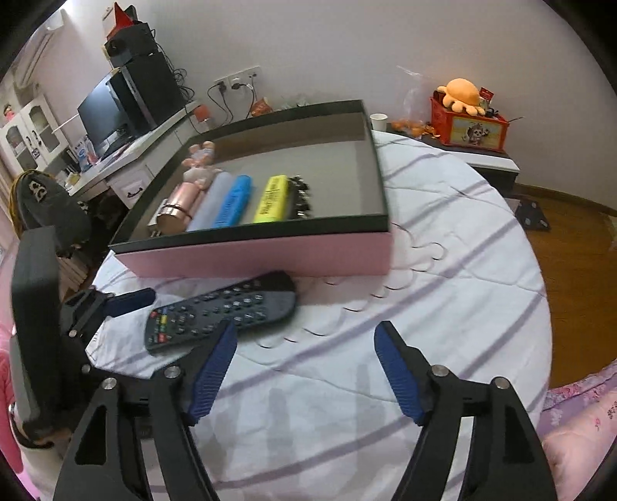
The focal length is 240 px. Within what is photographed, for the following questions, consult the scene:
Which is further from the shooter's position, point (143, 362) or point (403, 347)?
point (143, 362)

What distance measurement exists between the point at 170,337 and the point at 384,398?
0.557 ft

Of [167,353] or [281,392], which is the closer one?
[281,392]

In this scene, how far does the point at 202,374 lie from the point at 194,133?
1.23 meters

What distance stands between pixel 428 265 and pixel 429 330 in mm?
53

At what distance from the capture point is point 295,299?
0.17m

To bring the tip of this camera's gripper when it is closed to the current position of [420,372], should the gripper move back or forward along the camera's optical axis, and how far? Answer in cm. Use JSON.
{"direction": "back", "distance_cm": 5.4}

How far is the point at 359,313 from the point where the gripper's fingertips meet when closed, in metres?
0.05

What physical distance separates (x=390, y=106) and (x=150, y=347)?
1181 mm

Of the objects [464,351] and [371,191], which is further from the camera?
[371,191]

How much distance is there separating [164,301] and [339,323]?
16.9cm

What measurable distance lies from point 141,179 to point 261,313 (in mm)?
946

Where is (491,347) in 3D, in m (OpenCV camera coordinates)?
(0.127, 0.056, 0.117)

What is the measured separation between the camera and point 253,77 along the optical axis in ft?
2.77

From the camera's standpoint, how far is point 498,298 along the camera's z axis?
5.25 inches

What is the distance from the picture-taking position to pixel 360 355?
142 mm

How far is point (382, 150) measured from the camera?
0.880 feet

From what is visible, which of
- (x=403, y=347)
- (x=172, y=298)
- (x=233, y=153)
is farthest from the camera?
(x=233, y=153)

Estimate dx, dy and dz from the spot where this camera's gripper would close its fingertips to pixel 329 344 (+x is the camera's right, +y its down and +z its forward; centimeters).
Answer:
(1.6, 1.7, 2.2)

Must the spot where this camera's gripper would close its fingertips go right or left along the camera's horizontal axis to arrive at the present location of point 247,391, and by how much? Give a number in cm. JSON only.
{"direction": "left", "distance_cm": 4.0}

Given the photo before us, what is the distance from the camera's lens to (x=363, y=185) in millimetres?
231

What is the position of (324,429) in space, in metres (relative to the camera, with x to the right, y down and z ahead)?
(0.012, 0.100, 0.118)

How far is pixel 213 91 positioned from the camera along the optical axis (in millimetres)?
901

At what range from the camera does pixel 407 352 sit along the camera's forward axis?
0.09m

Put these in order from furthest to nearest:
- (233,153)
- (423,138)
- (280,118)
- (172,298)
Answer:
(423,138) > (233,153) > (280,118) > (172,298)

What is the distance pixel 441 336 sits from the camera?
0.13m

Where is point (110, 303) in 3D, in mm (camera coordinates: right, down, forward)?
(-168, 34, 154)
